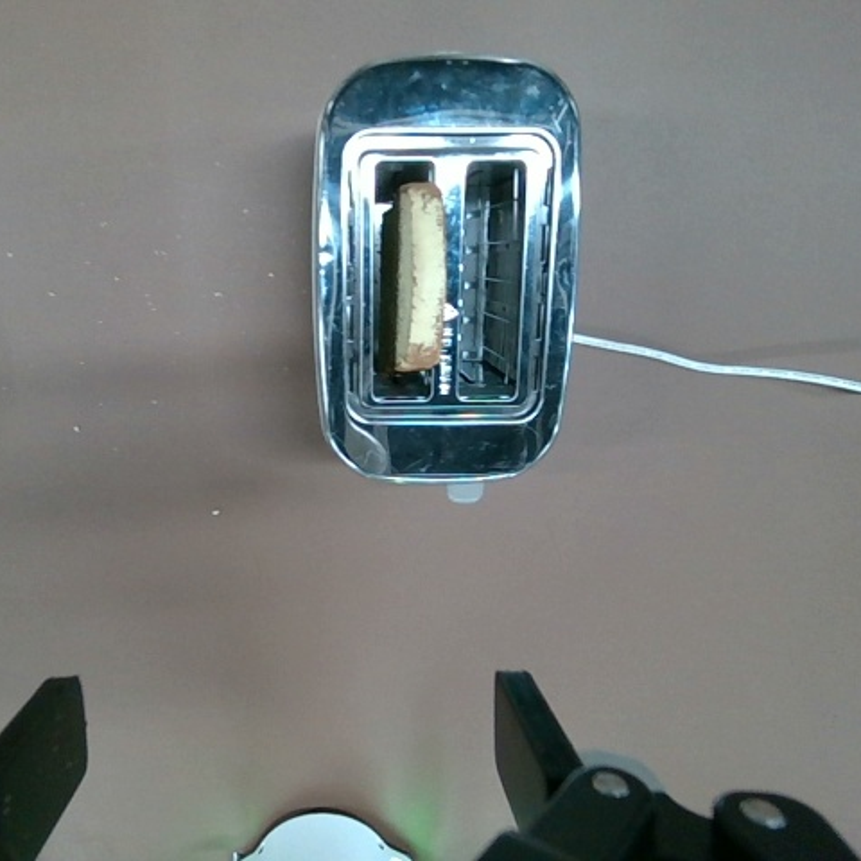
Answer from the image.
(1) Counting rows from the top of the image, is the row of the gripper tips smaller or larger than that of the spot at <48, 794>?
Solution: smaller
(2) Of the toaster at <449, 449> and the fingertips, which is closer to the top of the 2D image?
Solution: the toaster at <449, 449>
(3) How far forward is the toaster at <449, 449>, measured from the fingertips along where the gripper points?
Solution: 26.8 centimetres
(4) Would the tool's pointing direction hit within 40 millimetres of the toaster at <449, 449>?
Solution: no
